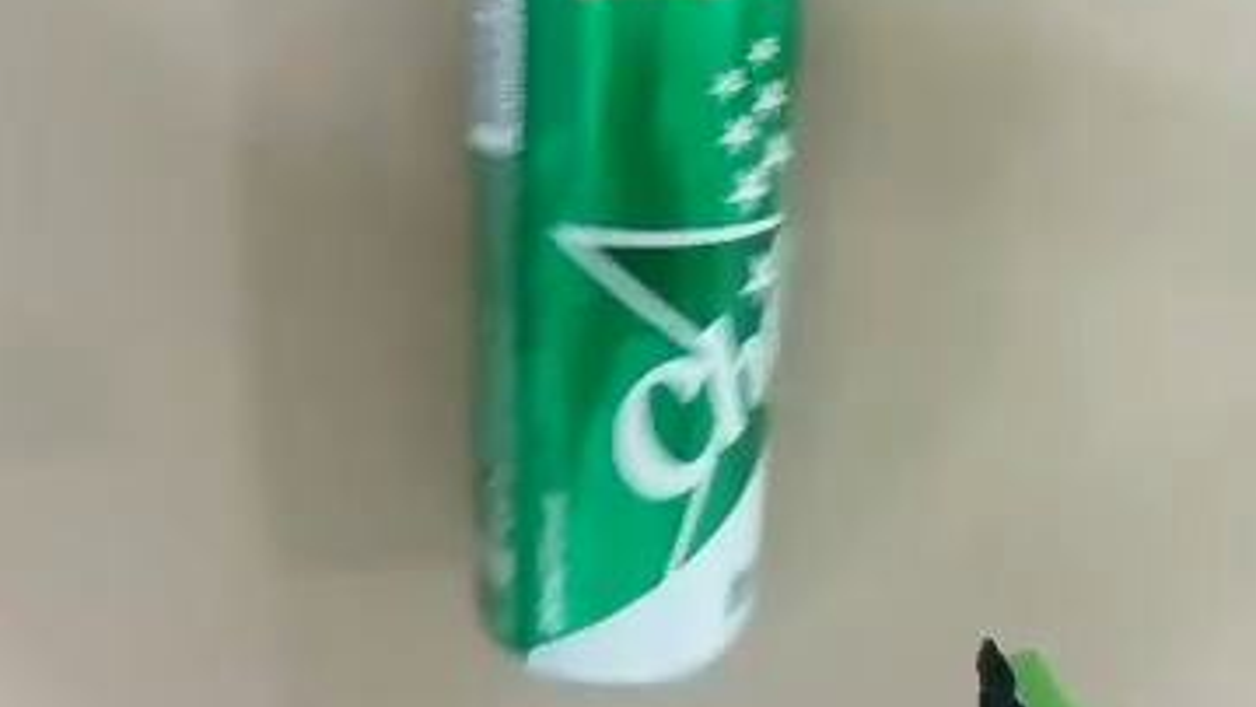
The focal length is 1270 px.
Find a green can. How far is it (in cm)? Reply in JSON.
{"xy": [638, 1], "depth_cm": 17.7}
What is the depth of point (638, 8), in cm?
17.7
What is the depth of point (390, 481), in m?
0.261
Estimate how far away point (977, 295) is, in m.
0.258
